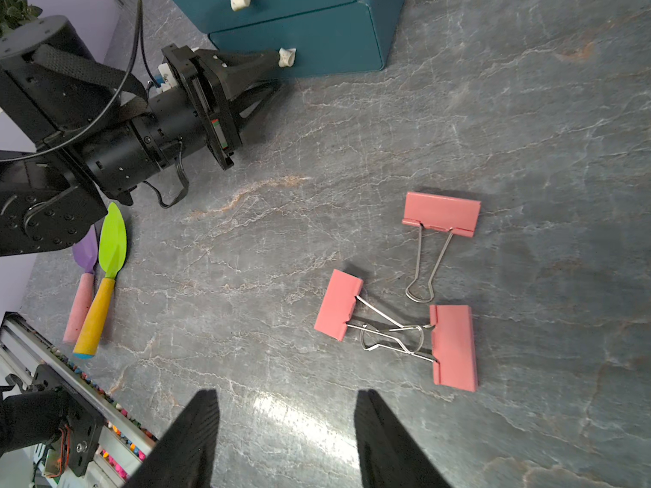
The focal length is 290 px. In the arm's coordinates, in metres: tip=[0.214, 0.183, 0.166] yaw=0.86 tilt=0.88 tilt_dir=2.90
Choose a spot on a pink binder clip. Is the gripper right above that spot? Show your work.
Pink binder clip: pixel (448, 215)
Spot straight below the gripper: (382, 369)
Offset right in the picture ≈ 0.061 m
Offset up in the picture ≈ 0.105 m
Picture right, in the arm's axes = (cos(yaw), sin(yaw)) = (cos(0.86), sin(0.86)) = (0.652, 0.758)
Picture up, in the arm's axes = (-sin(yaw), cos(yaw)) = (-0.758, 0.652)
Move = offset right × picture right + offset up × picture up = 0.061 × (0.652, 0.758) + 0.105 × (-0.758, 0.652) = (-0.040, 0.115) m
New position = tip + move = (0.214, 0.183) + (-0.040, 0.115) = (0.174, 0.298) m
Length of the move = √((-0.040)² + 0.115²) = 0.122 m
Lined up (within 0.02 m)? 0.122 ≥ 0.02, so no
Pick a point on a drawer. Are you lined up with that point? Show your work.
Drawer: pixel (339, 39)
Spot straight below the gripper: (382, 369)
Offset right in the picture ≈ -0.004 m
Offset up in the picture ≈ 0.266 m
Picture right, in the arm's axes = (cos(yaw), sin(yaw)) = (cos(0.86), sin(0.86)) = (0.652, 0.758)
Picture up, in the arm's axes = (-sin(yaw), cos(yaw)) = (-0.758, 0.652)
Move = offset right × picture right + offset up × picture up = -0.004 × (0.652, 0.758) + 0.266 × (-0.758, 0.652) = (-0.204, 0.170) m
New position = tip + move = (0.214, 0.183) + (-0.204, 0.170) = (0.010, 0.353) m
Length of the move = √((-0.204)² + 0.170²) = 0.266 m
Lined up (within 0.02 m)? 0.266 ≥ 0.02, so no
